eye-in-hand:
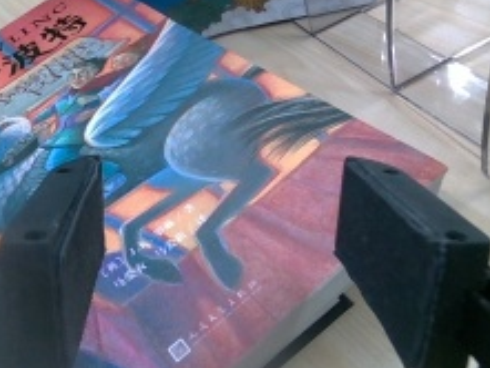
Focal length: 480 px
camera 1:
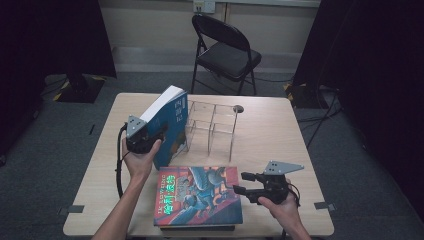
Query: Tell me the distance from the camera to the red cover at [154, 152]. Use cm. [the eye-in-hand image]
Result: 18.6 cm.
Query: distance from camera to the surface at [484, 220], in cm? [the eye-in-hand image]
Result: 22.9 cm.
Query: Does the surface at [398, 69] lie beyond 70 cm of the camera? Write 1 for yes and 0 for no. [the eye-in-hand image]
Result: 0
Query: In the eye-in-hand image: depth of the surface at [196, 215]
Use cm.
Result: 16.3 cm.
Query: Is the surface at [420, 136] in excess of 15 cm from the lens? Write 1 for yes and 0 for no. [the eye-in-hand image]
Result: 1
